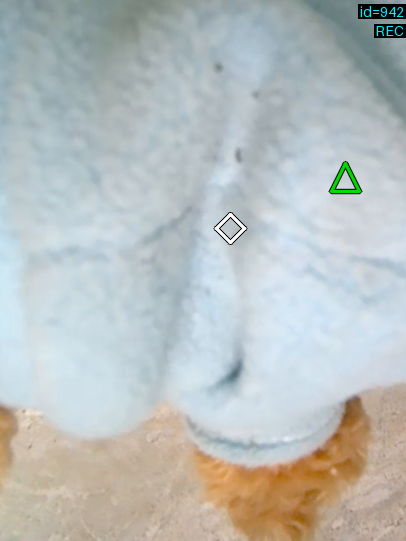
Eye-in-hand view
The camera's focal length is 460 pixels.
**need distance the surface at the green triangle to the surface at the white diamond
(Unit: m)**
Estimated: 0.016 m.

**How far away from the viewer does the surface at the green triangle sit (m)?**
Around 0.058 m.

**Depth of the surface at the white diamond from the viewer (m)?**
It's 0.060 m away.

